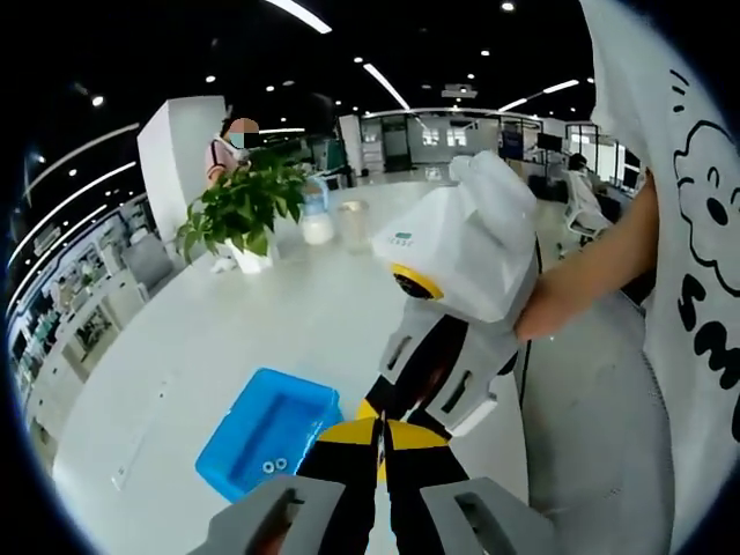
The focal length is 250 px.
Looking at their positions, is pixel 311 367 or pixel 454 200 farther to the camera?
pixel 311 367

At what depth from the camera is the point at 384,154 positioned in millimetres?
5233

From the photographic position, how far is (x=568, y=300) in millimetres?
142

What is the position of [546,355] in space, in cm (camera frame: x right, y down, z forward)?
(24.4, 8.3, 30.6)

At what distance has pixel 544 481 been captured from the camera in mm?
168

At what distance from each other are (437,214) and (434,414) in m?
0.107

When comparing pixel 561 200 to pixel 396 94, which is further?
pixel 396 94

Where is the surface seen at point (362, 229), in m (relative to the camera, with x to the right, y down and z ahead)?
(-0.056, -0.178, 0.591)

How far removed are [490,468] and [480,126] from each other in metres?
6.599

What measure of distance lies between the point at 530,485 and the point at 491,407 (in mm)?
173

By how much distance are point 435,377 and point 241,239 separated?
56.6 centimetres

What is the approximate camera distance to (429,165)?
528.5 centimetres

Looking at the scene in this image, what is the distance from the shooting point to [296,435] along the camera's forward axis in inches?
9.94

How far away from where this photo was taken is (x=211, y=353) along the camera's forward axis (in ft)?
1.263

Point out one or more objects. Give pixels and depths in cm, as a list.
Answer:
- potted plant [244,208]: 45.5 cm

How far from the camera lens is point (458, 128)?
15.389 feet

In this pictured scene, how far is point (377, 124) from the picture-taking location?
4.846 meters
